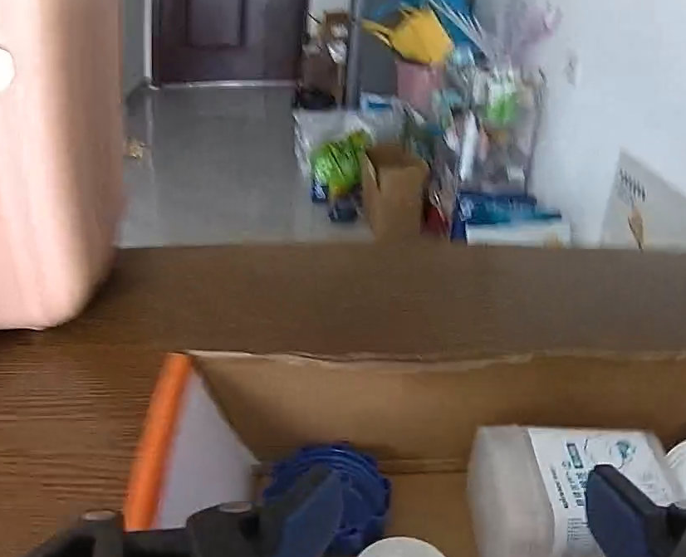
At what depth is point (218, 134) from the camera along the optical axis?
3.35m

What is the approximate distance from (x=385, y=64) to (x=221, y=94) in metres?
1.83

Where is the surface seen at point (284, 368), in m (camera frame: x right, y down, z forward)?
(-0.024, 0.036, 0.249)

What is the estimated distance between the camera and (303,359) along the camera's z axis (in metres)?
0.25

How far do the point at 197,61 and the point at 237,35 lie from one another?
13.47 inches

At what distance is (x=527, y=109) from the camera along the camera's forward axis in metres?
1.87

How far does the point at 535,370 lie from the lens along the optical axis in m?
0.25

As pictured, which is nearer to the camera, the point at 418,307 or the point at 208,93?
the point at 418,307

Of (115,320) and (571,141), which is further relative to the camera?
(571,141)

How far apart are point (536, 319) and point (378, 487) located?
20.1 cm

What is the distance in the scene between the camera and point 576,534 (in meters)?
0.20

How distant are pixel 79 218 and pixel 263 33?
4.28m

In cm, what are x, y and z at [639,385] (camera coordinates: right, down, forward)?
(13.6, 4.9, 25.9)

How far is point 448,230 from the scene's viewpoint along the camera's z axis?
6.382ft

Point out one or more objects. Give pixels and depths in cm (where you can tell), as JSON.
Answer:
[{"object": "blue ridged disc", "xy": [361, 486], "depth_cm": 24.5}, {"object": "table", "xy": [469, 278], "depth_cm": 44.3}, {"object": "cardboard box", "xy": [469, 390], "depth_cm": 25.6}, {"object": "clear wipes pack", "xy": [544, 502]}]

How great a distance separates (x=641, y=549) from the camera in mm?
89

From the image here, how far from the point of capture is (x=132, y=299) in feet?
1.33

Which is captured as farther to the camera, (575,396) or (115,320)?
(115,320)
